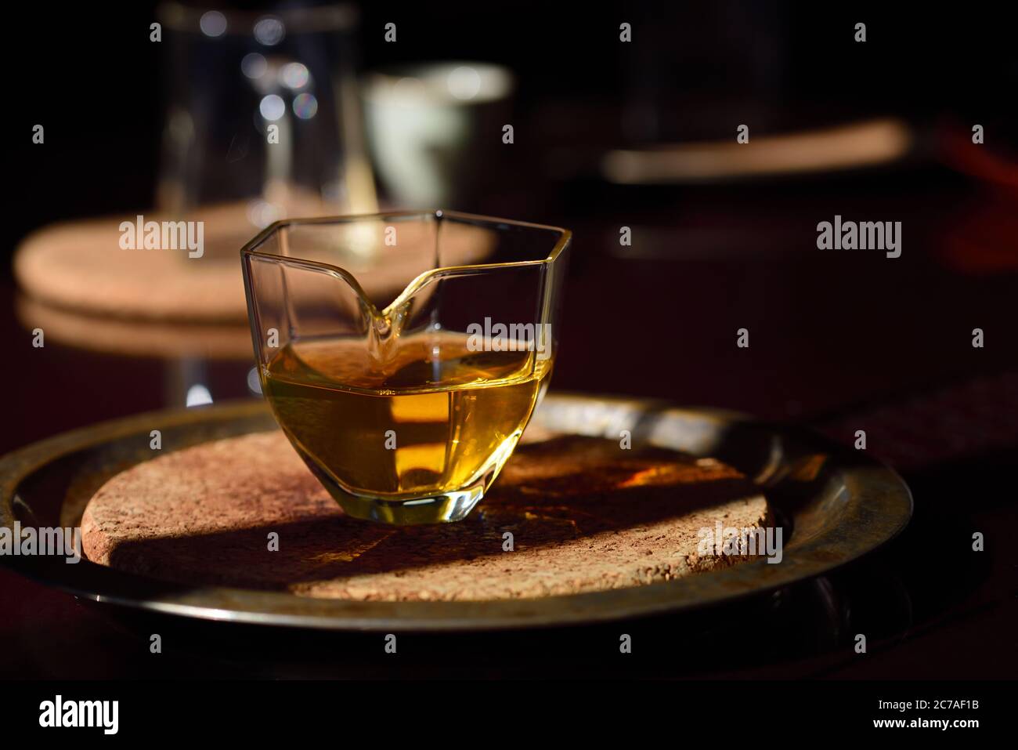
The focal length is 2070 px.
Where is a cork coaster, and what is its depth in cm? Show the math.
Location: (463, 559)
Edges: (81, 528), (769, 518)
Apparent size = √((769 - 81)² + (528 - 518)²) = 688 px
Physical size ≈ 17.7 cm
Distance = focal length × physical size / apparent size = 2070 × 17.7 / 688 = 53.3 cm
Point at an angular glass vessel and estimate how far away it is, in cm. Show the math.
Location: (403, 352)
Edges: (382, 519), (421, 214)
Apparent size = √((421 - 382)² + (519 - 214)²) = 307 px
Physical size ≈ 8.1 cm
Distance = focal length × physical size / apparent size = 2070 × 8.1 / 307 = 54.6 cm
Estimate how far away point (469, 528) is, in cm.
53.4
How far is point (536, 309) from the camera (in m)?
0.544
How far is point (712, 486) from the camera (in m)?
0.563
